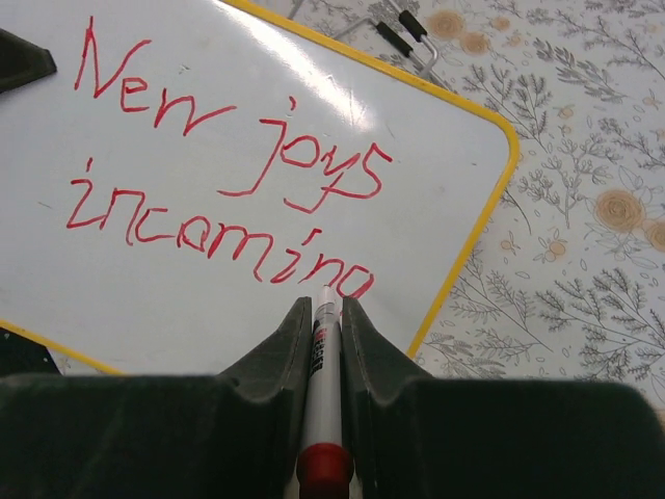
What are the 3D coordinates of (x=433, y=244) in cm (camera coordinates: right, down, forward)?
(6.5, -0.6, 26.2)

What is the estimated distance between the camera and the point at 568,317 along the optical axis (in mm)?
331

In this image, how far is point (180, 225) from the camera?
0.274 meters

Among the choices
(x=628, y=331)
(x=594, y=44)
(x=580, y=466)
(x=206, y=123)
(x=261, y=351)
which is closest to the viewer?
(x=580, y=466)

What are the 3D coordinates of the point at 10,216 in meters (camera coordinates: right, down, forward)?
(-0.228, -0.026, 0.286)

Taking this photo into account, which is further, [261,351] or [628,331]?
[628,331]

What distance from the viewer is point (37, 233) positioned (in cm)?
28.6

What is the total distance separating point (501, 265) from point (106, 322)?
31.8 cm

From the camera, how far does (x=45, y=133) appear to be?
0.270 metres

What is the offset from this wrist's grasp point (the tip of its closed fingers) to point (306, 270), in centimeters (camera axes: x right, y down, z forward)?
(-1.6, -0.8, 12.4)

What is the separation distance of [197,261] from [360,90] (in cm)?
15.4

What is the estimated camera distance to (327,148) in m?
0.259

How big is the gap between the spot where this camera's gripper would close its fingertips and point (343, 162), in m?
0.134

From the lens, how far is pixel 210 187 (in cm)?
26.8

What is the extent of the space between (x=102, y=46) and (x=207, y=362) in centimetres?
22.0

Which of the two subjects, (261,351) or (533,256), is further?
(533,256)

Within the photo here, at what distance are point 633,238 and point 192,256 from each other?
35.8cm

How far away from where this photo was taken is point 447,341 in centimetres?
33.7

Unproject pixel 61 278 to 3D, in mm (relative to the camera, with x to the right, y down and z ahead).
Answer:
(-195, 17, 291)

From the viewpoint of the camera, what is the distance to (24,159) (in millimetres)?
275

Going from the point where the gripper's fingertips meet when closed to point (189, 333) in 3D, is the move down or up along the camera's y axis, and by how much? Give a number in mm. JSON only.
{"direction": "down", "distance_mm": 37}

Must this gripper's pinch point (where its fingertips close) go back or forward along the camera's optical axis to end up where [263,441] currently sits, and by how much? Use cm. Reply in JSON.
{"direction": "back", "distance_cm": 9.8}

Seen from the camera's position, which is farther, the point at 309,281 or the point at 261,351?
the point at 309,281

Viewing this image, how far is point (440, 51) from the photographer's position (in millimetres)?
431

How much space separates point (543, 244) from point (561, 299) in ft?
0.162

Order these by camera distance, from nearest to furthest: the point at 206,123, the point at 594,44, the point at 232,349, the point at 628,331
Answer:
the point at 206,123
the point at 232,349
the point at 628,331
the point at 594,44

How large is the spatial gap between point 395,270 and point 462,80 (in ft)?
0.846
